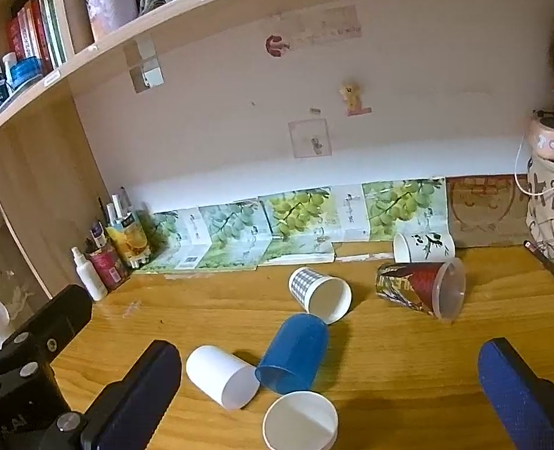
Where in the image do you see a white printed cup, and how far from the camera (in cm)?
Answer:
column 423, row 247, 50.3 centimeters
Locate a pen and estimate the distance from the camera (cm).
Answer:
column 546, row 261, 44.1 centimeters
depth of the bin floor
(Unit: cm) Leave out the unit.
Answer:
Not found
